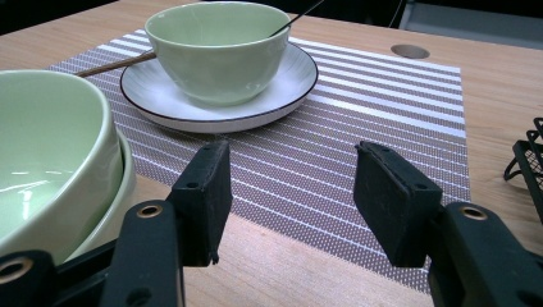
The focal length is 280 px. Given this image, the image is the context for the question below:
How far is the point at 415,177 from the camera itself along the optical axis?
7.5 cm

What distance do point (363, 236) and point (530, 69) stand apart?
1.139 ft

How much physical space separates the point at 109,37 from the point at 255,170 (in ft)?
1.15

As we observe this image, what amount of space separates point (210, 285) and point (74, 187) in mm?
86

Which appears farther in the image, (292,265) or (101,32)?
(101,32)

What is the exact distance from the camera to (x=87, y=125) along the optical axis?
0.461 feet

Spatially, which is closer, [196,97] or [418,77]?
[196,97]

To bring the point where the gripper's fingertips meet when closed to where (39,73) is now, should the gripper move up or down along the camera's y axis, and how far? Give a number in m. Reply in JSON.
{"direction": "up", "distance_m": 0.045}

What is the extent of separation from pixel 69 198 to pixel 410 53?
406 mm

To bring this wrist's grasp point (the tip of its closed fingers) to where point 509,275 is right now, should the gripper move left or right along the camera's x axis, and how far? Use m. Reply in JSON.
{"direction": "right", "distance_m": 0.033}

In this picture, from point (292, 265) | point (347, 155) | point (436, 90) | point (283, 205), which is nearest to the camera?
point (292, 265)

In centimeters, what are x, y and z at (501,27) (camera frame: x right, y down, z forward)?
(117.0, -64.0, 140.1)

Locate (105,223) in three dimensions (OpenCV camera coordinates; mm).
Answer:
(-62, 26, 103)

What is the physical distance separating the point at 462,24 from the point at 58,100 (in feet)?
6.10

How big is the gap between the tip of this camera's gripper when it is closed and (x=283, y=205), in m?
0.08

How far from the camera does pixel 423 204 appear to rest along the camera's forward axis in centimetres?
7.0

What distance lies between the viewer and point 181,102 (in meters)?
0.26

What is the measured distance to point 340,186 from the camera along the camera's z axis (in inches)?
7.72

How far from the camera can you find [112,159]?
11.0 cm

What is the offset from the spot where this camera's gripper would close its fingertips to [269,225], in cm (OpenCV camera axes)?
(-0.9, 3.8, 5.9)

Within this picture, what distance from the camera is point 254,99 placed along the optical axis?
0.26 meters

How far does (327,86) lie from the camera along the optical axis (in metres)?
0.30

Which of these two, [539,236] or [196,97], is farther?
[196,97]

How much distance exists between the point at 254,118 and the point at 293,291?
0.12 m

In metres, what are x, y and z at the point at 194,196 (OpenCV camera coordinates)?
(-0.019, 0.011, 0.070)

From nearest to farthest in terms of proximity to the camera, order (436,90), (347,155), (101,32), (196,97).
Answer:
(347,155) → (196,97) → (436,90) → (101,32)

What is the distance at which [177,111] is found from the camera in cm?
24.6
